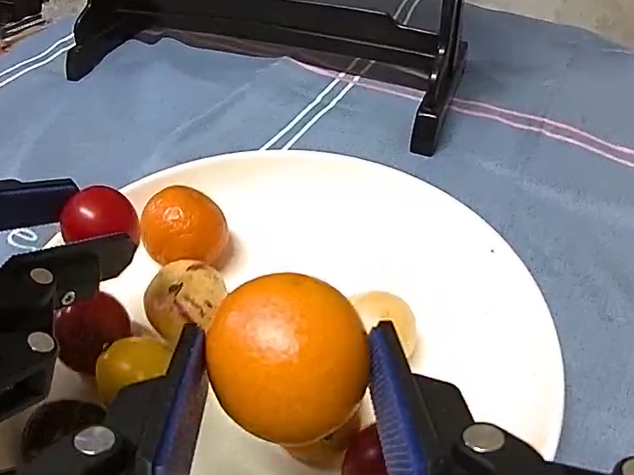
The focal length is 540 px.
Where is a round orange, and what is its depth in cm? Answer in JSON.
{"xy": [286, 354], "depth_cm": 10.0}
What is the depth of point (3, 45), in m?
1.170
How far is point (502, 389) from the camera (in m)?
0.205
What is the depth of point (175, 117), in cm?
40.0
